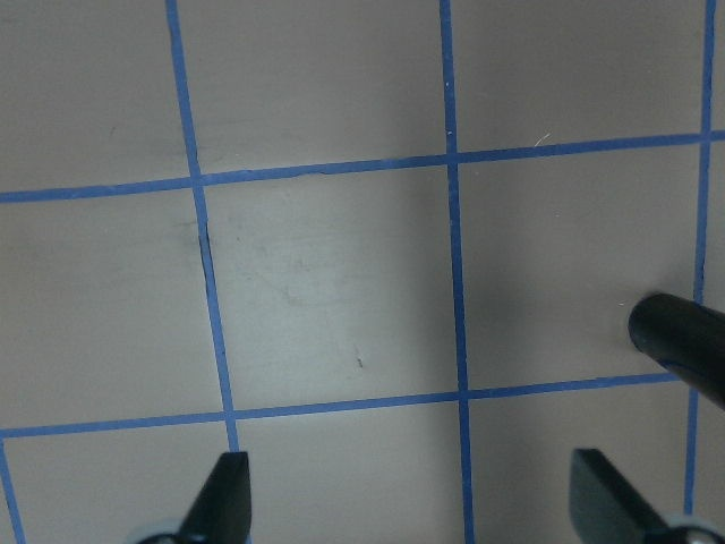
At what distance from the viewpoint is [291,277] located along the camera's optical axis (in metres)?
0.510

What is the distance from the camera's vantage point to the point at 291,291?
513 mm

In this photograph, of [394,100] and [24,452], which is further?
[24,452]

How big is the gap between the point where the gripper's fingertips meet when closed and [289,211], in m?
0.367

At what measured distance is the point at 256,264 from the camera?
50.7cm

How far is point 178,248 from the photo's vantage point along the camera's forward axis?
50.2cm

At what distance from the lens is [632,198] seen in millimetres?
503

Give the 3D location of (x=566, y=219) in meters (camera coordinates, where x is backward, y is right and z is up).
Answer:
(-0.505, 0.192, 0.050)

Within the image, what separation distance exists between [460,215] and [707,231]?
0.801 feet

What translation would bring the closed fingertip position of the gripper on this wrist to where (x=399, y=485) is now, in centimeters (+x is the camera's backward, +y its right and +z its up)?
(-39.6, 2.2, -17.0)

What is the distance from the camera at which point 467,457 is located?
552mm

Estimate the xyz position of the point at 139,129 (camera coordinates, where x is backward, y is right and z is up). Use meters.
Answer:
(-0.480, -0.209, 0.130)

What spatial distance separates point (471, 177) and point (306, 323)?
0.214 m

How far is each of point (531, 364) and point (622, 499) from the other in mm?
433

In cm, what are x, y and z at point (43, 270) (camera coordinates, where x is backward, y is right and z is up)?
(-50.3, -31.2, 0.1)

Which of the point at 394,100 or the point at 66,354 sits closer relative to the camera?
the point at 394,100

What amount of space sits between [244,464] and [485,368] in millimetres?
423

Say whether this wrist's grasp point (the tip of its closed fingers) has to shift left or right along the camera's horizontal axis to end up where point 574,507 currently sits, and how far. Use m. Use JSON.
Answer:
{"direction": "right", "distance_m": 0.045}

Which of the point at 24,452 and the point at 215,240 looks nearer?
the point at 215,240

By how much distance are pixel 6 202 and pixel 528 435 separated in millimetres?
563

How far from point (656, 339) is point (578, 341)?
2.93 inches

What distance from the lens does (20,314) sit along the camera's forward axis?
0.511 metres

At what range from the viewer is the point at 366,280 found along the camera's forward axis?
51.3cm

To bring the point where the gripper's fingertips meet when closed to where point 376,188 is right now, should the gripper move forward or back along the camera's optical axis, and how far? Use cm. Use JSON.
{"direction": "forward", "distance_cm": 33.5}

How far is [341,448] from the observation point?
1.794ft
